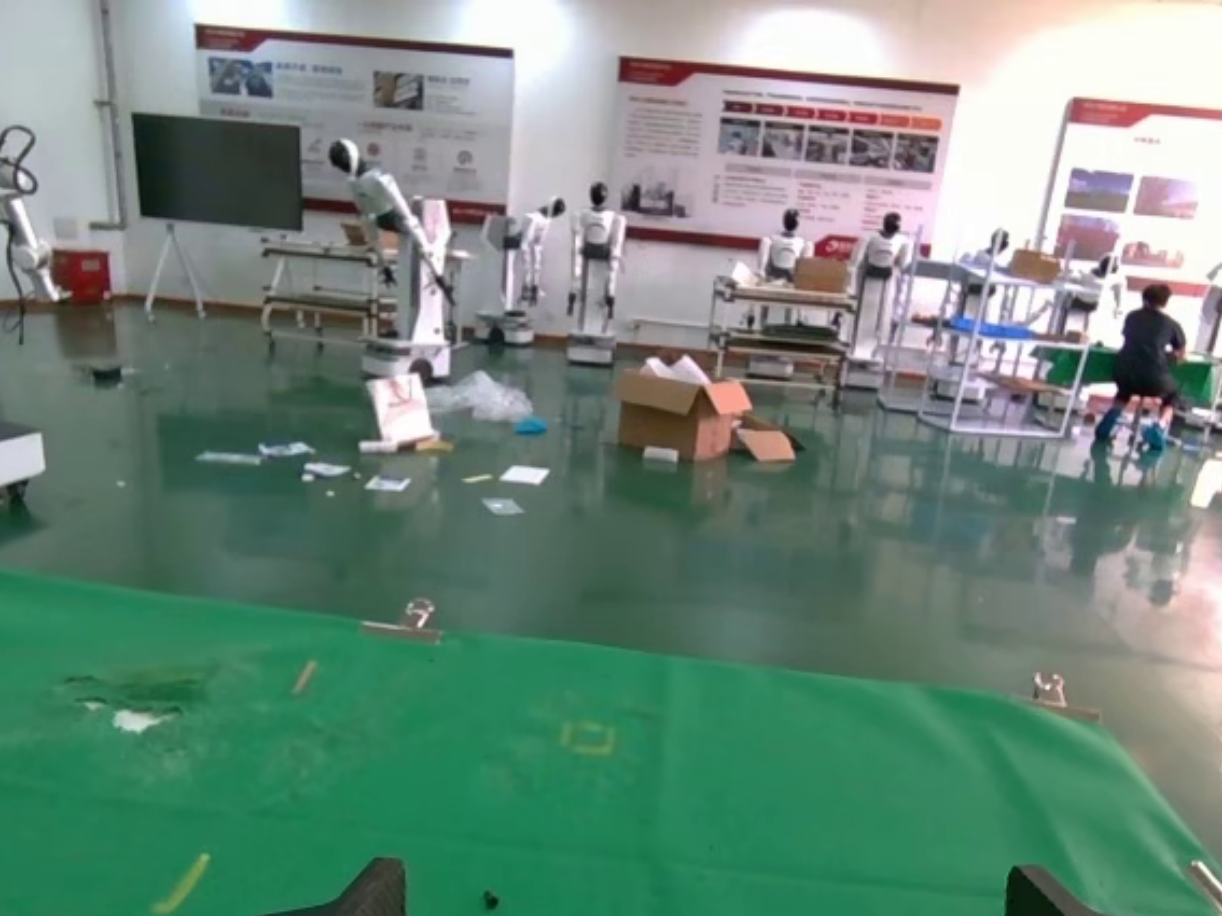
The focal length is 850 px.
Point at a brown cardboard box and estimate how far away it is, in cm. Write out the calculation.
Pixel: (673, 414)
Edges: (621, 411), (732, 423)
Span in the image = √((732 - 621)² + (423 - 411)²) = 112 px
Actual span ≈ 57.7 cm
Depth = focal length × actual span / span in the image = 850 × 57.7 / 112 = 437.9 cm
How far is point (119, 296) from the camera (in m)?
7.194
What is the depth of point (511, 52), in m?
6.384
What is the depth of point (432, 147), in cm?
674.2
